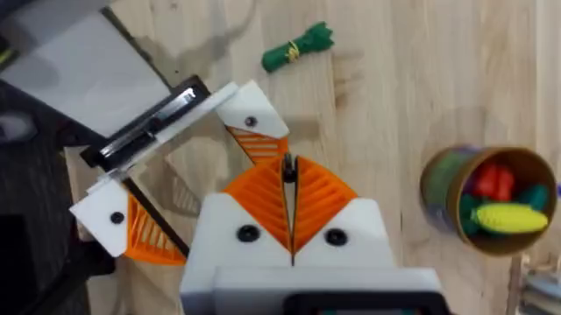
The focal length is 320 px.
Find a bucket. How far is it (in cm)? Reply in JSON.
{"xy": [452, 165], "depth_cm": 41.9}
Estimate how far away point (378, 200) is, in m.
0.474
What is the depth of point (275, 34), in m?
0.429
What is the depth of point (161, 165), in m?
0.426
